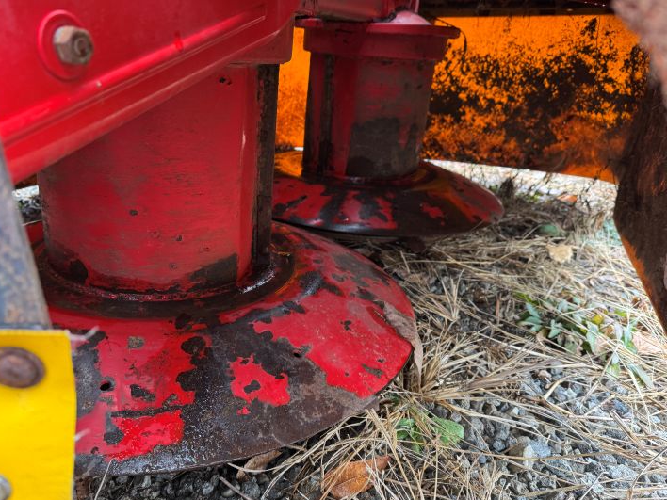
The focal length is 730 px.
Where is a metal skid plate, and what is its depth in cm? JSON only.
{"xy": [382, 201], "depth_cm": 145.9}
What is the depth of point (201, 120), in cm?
93.6
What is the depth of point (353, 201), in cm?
145.6
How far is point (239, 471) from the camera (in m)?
0.967
